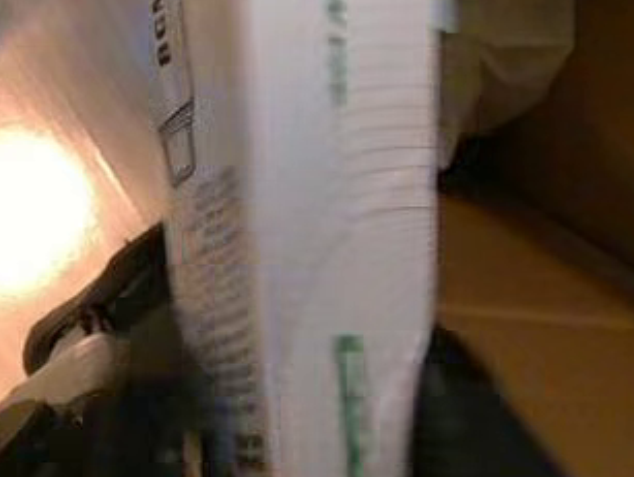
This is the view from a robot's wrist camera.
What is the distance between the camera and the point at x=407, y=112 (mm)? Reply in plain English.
In this image, the depth of the point at x=407, y=112 is roughly 75 mm.
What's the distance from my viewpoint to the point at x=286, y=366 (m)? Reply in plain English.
The point at x=286, y=366 has a depth from the camera of 0.072 m.
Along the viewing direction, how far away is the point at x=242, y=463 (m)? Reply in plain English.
The estimated depth of the point at x=242, y=463 from the camera is 0.076 m.
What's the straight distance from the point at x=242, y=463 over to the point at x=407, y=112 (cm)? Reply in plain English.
The estimated distance from the point at x=407, y=112 to the point at x=242, y=463 is 3.5 cm.
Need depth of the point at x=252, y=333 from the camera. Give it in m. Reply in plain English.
Along the camera's viewing axis, the point at x=252, y=333 is 0.073 m out.
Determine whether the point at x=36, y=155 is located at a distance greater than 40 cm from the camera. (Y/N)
Y
